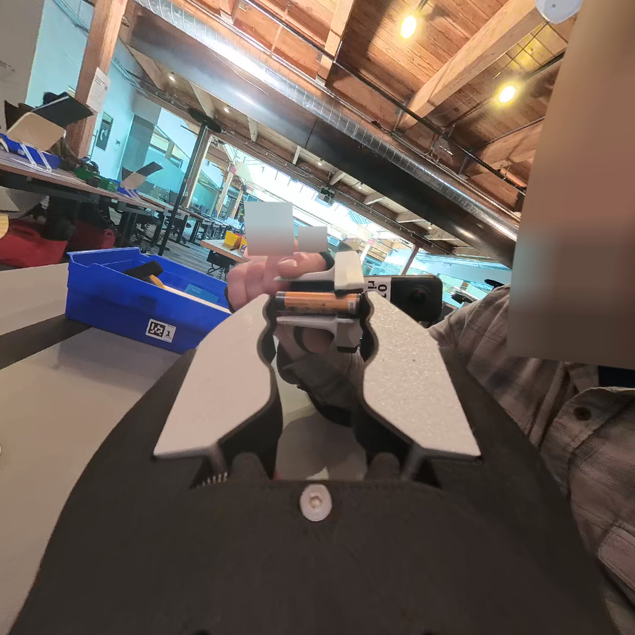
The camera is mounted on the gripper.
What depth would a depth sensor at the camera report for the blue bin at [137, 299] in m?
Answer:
0.41 metres
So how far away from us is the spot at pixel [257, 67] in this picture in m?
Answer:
3.14 metres
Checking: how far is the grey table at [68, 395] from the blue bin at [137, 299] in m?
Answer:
0.16 metres
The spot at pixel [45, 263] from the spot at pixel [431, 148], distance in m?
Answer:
4.77 metres
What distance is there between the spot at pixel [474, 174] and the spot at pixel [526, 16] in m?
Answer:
2.60 metres
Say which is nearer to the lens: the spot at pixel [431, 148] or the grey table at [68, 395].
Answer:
The grey table at [68, 395]
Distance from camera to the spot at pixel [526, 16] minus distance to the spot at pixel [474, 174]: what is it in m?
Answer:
-2.37 metres
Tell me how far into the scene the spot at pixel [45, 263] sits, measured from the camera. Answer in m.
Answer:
2.04 metres
